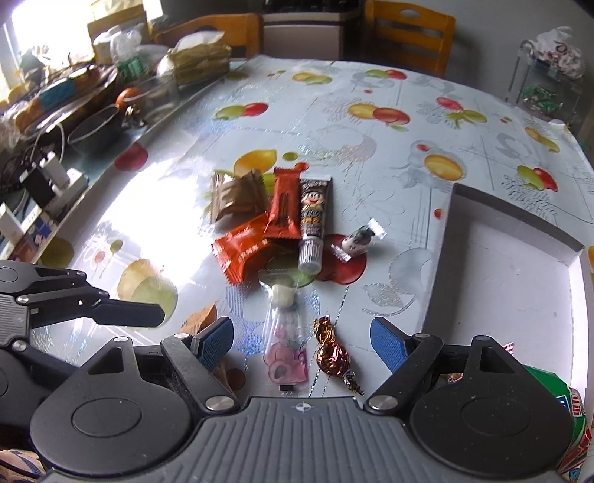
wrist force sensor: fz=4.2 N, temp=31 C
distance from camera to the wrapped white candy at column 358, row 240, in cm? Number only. 24.5
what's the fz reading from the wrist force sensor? 4.2 N
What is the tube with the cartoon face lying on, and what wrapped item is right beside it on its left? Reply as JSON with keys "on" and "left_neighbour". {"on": "fruit-patterned tablecloth", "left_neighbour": "red-orange wrapped packet"}
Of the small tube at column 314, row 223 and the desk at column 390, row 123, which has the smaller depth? small tube
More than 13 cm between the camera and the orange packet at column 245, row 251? yes
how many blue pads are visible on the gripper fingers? two
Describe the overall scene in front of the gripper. A table with a fruit-patterned cover holds a small cluster of wrapped sweets, a tube and a clear pink-filled item near the middle. An open white tray or box sits on the right, and assorted clutter including bowls is along the left. Wooden chairs stand at the far side.
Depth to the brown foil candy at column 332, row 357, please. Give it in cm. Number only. 18.9
